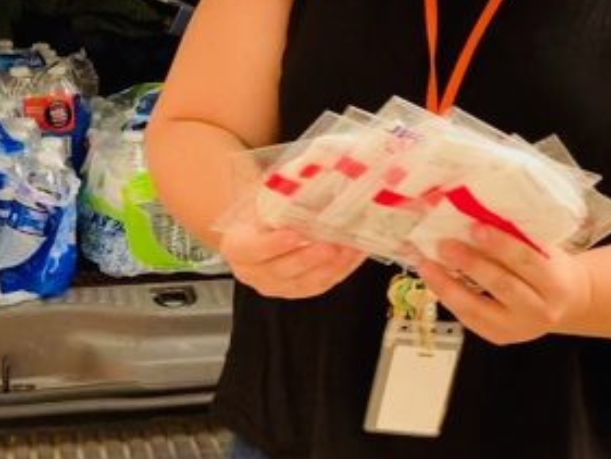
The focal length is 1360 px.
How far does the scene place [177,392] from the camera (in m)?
2.18

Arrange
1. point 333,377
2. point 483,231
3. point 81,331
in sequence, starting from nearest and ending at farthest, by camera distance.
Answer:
point 483,231
point 333,377
point 81,331

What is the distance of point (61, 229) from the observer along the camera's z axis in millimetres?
2364

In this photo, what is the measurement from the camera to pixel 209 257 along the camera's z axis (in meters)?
2.55

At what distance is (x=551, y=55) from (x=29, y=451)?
43.4 inches

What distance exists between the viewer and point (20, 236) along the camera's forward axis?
7.61 feet

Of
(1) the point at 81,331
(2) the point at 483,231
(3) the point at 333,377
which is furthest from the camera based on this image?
(1) the point at 81,331

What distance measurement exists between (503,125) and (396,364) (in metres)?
0.26

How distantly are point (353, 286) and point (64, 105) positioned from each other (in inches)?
58.3

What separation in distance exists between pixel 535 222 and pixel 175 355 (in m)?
1.19

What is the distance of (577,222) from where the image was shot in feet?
4.01

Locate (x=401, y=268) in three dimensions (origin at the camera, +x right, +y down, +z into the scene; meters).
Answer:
(0.10, 0.04, 1.43)

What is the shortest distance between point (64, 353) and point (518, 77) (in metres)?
1.16

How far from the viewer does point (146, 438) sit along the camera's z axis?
2.13 metres

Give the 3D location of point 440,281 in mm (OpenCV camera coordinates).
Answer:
(119, 46, 1243)

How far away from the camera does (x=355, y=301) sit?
147 centimetres

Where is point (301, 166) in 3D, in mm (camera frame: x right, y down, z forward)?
(-4, -57, 1236)

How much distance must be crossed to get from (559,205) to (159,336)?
123 cm

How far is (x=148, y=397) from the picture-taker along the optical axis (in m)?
2.16

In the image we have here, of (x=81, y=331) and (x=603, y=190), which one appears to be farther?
(x=81, y=331)

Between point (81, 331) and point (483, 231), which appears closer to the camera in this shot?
point (483, 231)

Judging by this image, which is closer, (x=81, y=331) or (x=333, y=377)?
(x=333, y=377)

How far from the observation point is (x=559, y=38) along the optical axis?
136cm
